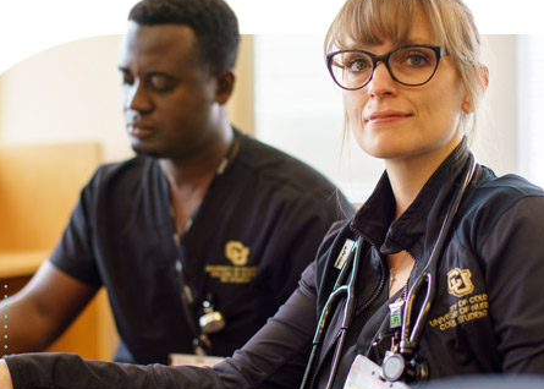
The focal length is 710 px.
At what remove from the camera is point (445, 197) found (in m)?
0.83

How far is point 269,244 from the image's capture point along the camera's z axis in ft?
3.56

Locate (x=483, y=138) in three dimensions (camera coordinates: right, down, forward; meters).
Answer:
(0.26, -0.07, 0.87)

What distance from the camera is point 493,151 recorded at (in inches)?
34.9

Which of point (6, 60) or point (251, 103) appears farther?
point (251, 103)

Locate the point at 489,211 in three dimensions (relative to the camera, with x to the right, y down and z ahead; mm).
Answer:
(233, 18, 768)

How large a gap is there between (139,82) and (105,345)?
0.83 m

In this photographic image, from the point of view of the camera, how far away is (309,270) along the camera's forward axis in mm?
996

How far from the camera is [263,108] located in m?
1.48

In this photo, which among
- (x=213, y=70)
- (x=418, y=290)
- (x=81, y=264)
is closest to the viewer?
(x=418, y=290)

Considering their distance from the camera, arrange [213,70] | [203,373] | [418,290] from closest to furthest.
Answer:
[418,290] < [203,373] < [213,70]

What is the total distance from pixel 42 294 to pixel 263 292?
48 cm

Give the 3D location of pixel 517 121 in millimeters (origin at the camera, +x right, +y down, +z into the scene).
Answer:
(328, -97, 960)

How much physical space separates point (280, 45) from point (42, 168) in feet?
3.84

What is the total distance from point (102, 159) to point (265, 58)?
3.29 feet

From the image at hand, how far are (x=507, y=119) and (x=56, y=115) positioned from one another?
1099 millimetres

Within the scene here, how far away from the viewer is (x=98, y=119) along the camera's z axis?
189 cm

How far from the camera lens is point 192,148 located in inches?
45.1

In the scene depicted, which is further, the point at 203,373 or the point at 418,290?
the point at 203,373

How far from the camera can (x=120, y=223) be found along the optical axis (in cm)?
131

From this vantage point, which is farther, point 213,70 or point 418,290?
point 213,70

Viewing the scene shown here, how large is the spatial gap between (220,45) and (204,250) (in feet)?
1.05

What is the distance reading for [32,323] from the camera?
1.19 metres
